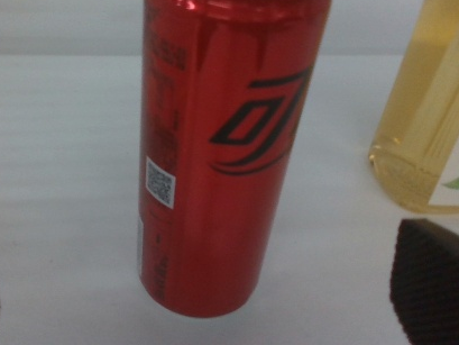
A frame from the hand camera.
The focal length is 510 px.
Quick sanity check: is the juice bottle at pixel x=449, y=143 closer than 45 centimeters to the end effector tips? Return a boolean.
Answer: True
